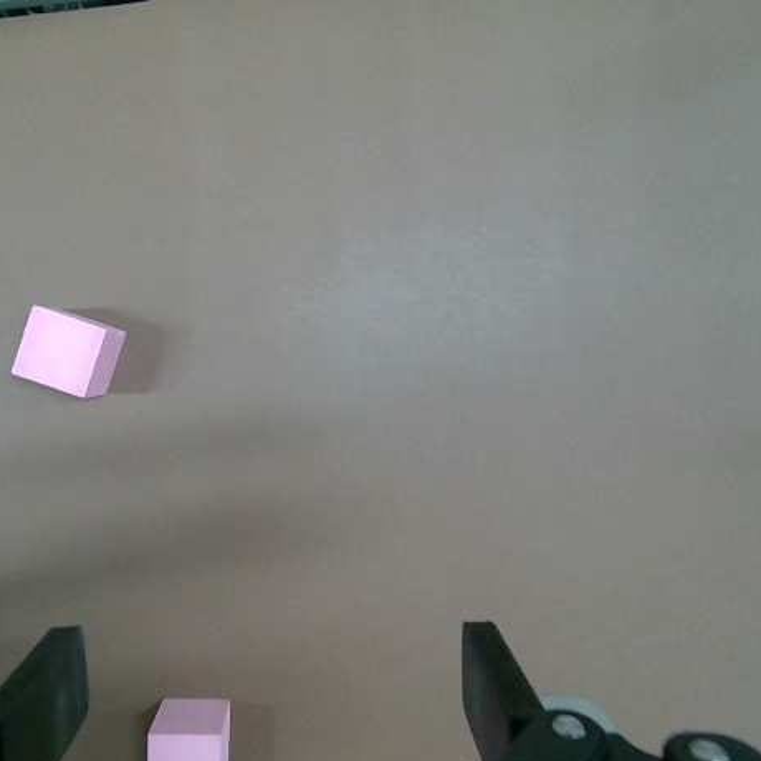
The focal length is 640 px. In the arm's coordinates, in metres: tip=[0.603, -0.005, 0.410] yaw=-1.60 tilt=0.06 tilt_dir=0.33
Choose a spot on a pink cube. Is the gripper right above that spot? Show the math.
Pink cube: at (70, 351)
Spot straight below the gripper: (312, 440)
Error right in the image ≈ -0.192 m
Error up in the image ≈ 0.081 m
Image right, in the arm's axes = (cos(yaw), sin(yaw)) = (cos(-1.60), sin(-1.60)) = (-0.029, -1.000)
Image up, in the arm's axes = (-sin(yaw), cos(yaw)) = (1.000, -0.029)
Move = error right × image right + error up × image up = -0.192 × (-0.029, -1.000) + 0.081 × (1.000, -0.029) = (0.087, 0.190) m
Target = tip + move = (0.603, -0.005) + (0.087, 0.190) = (0.690, 0.185) m
Length of the move = √(0.087² + 0.190²) = 0.209 m
Lined up (within 0.02 m)? 0.209 ≥ 0.02, so no
